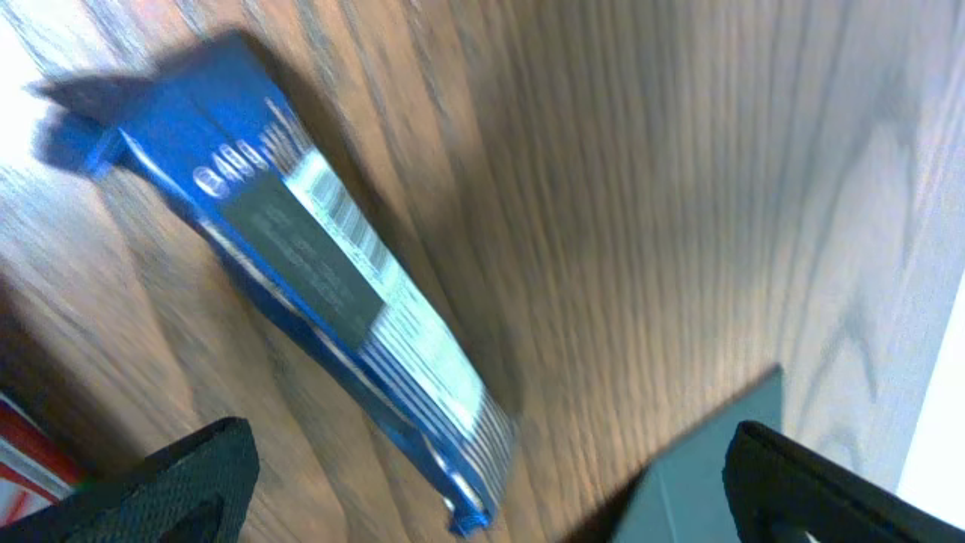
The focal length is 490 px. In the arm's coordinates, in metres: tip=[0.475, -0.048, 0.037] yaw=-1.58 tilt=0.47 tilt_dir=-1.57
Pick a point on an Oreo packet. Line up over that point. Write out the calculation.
Oreo packet: pixel (202, 130)
Going straight down, the gripper lands at: (442, 385)
Error right in the image ≈ -0.036 m
Error up in the image ≈ 0.059 m
Image right, in the arm's axes = (cos(yaw), sin(yaw)) = (cos(-1.58), sin(-1.58)) = (-0.009, -1.000)
Image up, in the arm's axes = (-sin(yaw), cos(yaw)) = (1.000, -0.009)
Move = error right × image right + error up × image up = -0.036 × (-0.009, -1.000) + 0.059 × (1.000, -0.009) = (0.059, 0.035) m
Target = tip + move = (0.475, -0.048) + (0.059, 0.035) = (0.534, -0.013) m
Length of the move = √(0.059² + 0.035²) = 0.069 m
Already lined up (within 0.02 m)? 0.069 ≥ 0.02, so no
